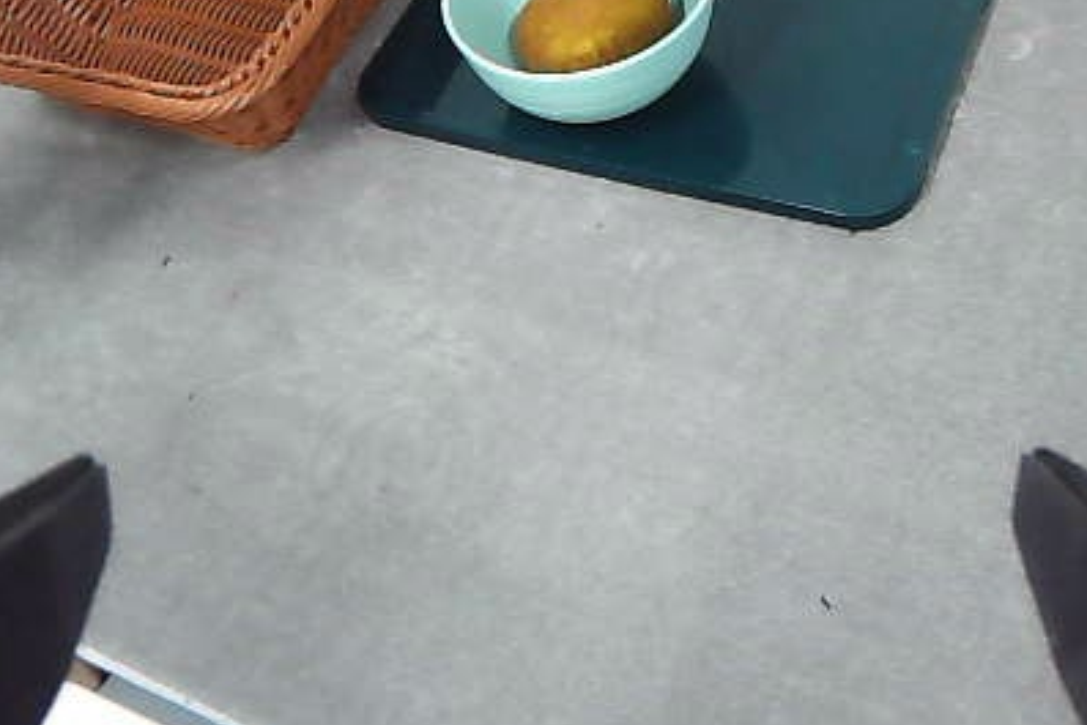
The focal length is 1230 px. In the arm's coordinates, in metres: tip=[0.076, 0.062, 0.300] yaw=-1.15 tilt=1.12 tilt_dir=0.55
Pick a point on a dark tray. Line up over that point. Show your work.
Dark tray: at (841, 75)
Going straight down, the gripper lands: below the image
Error right in the image ≈ 0.053 m
Error up in the image ≈ 0.339 m
Image right, in the arm's axes = (cos(yaw), sin(yaw)) = (cos(-1.15), sin(-1.15)) = (0.408, -0.913)
Image up, in the arm's axes = (-sin(yaw), cos(yaw)) = (0.913, 0.408)
Move = error right × image right + error up × image up = 0.053 × (0.408, -0.913) + 0.339 × (0.913, 0.408) = (0.331, 0.090) m
Goal = tip + move = (0.076, 0.062) + (0.331, 0.090) = (0.407, 0.152) m
Distance to move = √(0.331² + 0.090²) = 0.343 m
Lined up to begin with (within 0.02 m)? 0.343 ≥ 0.02, so no
